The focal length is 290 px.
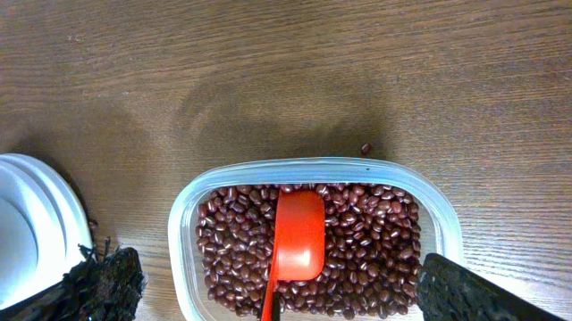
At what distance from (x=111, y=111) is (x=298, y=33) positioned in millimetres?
182

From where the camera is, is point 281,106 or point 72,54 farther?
point 72,54

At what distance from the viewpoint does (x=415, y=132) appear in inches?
7.95

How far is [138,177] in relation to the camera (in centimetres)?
26.5

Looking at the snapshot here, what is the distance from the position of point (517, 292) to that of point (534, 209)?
0.198 feet

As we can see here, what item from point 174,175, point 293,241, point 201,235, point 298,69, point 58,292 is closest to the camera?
point 58,292

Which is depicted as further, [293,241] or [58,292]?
[293,241]

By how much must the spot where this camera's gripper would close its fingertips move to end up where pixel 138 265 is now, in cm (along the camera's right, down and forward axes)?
(-4.8, 0.0, 0.1)

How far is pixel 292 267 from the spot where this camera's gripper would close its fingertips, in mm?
65

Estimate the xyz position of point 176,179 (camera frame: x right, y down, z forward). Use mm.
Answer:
(-94, 18, 255)

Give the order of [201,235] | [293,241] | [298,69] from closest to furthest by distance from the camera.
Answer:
[293,241], [201,235], [298,69]

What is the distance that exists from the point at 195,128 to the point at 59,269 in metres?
0.18

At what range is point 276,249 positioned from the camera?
0.15m

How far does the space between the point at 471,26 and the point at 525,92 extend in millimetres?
54

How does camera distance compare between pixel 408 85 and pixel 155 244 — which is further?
pixel 155 244

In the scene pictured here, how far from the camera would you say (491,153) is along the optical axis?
192mm

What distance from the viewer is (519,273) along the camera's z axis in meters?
0.20

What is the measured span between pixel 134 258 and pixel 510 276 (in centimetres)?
23.8

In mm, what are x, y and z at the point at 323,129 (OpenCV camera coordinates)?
(30, -22, 218)

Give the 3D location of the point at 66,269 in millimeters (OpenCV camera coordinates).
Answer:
(-201, 102, 267)

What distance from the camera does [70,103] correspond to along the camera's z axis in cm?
27.3

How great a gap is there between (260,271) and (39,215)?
210mm

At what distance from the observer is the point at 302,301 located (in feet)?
0.62

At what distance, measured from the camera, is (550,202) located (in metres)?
0.19

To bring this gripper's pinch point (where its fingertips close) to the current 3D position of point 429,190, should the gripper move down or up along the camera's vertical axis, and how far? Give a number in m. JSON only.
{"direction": "up", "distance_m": 0.020}

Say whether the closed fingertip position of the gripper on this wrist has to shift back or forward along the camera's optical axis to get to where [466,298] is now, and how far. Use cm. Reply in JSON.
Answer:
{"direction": "back", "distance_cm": 2.3}

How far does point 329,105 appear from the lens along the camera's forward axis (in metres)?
0.21
